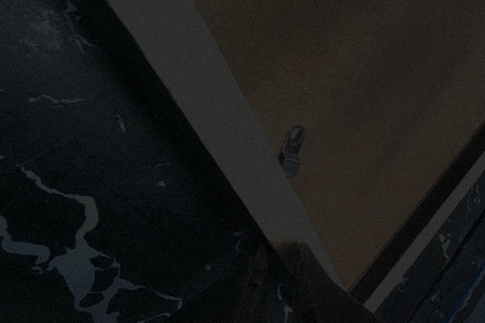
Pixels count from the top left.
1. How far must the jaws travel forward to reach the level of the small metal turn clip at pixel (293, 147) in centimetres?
2.0 centimetres
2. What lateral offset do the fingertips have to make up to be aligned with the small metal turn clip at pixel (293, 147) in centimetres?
Right 0.5 centimetres
